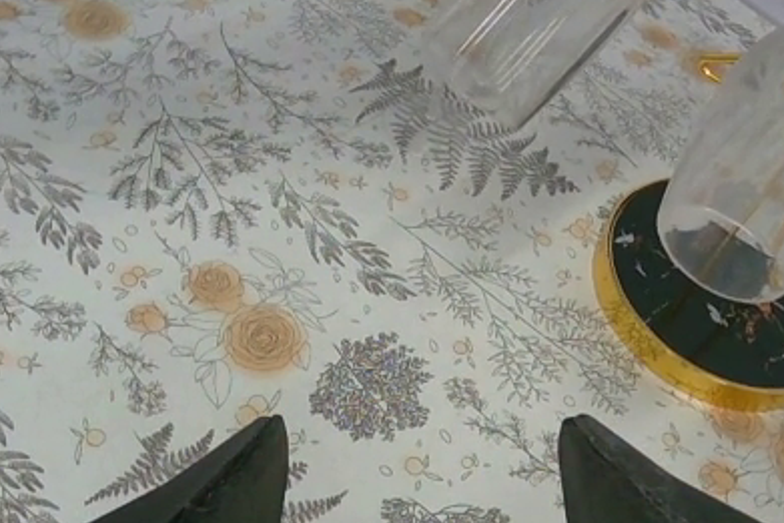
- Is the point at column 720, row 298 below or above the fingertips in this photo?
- above
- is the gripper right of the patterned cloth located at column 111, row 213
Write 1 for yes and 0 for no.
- 1
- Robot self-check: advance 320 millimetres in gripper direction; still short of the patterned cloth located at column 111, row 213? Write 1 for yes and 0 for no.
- 0
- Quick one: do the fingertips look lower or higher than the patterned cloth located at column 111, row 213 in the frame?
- lower
